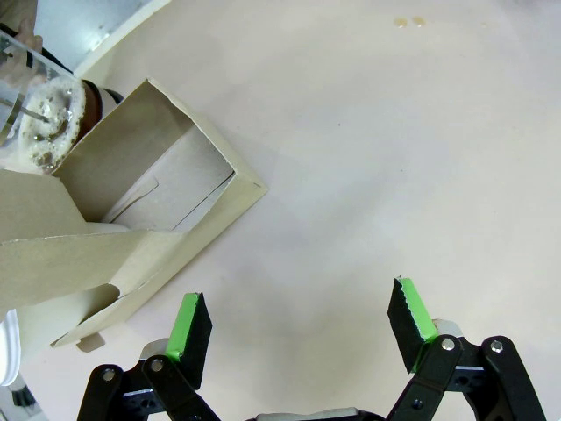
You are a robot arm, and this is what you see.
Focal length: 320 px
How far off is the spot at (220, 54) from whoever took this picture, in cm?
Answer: 25.9
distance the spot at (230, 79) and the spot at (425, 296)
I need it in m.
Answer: 0.239
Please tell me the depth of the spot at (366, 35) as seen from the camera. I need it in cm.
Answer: 24.2
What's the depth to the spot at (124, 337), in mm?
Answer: 254
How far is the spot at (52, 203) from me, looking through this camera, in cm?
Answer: 13.5
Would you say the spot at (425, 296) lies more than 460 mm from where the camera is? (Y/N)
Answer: N
